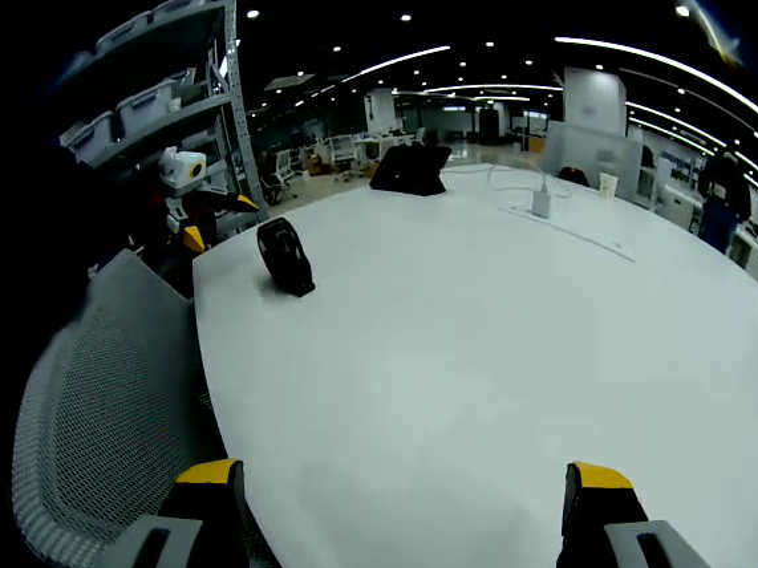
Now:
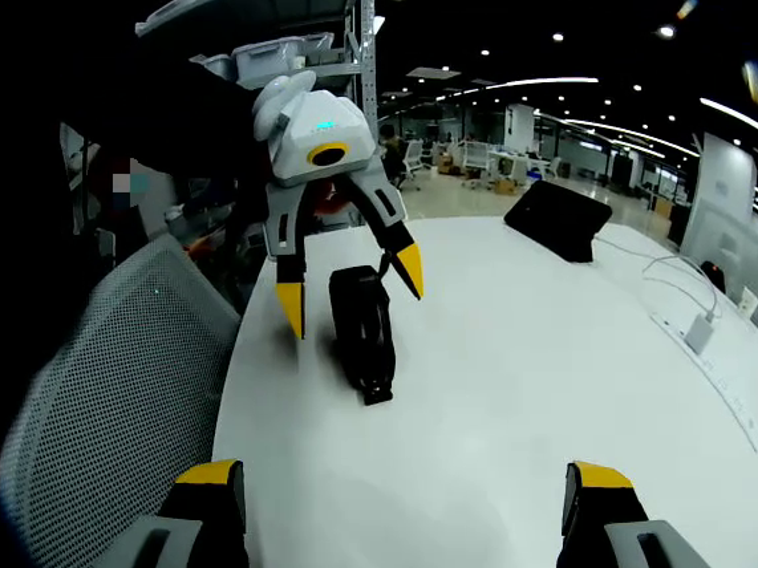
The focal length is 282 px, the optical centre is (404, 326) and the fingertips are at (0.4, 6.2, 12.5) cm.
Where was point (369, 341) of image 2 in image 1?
[291, 254]
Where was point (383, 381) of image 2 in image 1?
[306, 281]
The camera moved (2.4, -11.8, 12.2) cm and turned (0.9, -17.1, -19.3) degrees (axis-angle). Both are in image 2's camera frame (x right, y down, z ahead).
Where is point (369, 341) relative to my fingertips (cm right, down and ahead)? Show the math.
Same point in image 1: (291, 254)
Lens distortion: too large to triangulate
Depth ≈ 21.9 cm
Right of the camera = (x − centre x) × depth ÷ focal length = (369 − 404) × 21.9 ÷ 282 = -2.7 cm
Down from the camera = (y − centre y) × depth ÷ focal length = (341 − 326) × 21.9 ÷ 282 = 1.2 cm
Offset = (right, down, depth) − fingertips = (-2.7, 1.2, 21.9) − (0.4, 6.2, 12.5) = (-3.1, -5.0, 9.4) cm
Between the fingers? no
